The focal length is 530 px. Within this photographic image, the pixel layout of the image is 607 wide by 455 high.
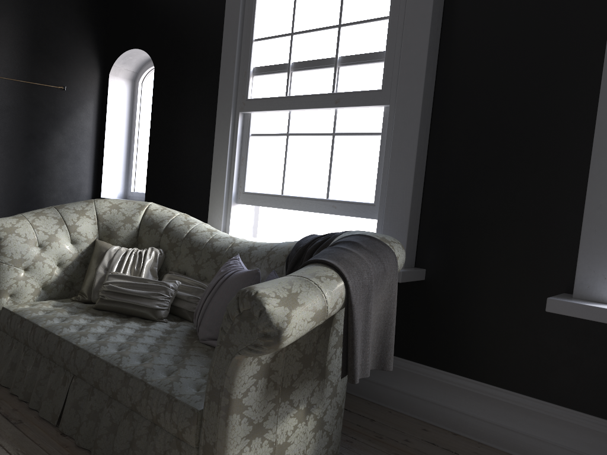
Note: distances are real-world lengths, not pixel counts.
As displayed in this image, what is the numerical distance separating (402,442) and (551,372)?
2.85 ft

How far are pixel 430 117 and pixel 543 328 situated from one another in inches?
54.1

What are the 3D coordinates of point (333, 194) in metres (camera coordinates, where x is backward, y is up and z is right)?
(-3.64, 0.30, 0.21)

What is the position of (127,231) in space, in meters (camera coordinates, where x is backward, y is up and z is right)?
(-3.81, 0.05, -1.28)

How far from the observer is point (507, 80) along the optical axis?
2.91 metres

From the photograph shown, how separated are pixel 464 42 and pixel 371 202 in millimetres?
1098

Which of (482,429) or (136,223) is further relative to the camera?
(136,223)

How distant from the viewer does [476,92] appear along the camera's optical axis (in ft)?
9.92

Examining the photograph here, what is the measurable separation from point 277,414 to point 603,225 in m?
1.75

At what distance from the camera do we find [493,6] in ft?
9.73

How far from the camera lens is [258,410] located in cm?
199

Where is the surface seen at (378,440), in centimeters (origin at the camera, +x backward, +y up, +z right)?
(-286, -110, 41)

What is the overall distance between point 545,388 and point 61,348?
255cm

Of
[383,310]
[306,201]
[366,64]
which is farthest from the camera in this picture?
[306,201]

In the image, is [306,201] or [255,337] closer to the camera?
[255,337]

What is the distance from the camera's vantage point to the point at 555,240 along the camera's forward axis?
2.75 metres

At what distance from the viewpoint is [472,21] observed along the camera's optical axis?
120 inches

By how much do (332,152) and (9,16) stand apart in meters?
3.50

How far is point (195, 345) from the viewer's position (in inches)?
108

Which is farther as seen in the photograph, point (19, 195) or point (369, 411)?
point (19, 195)

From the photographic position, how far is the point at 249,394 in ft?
6.39

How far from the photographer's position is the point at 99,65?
18.3 feet

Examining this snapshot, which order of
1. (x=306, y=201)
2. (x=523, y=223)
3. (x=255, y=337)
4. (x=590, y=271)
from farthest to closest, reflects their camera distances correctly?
(x=306, y=201) → (x=523, y=223) → (x=590, y=271) → (x=255, y=337)
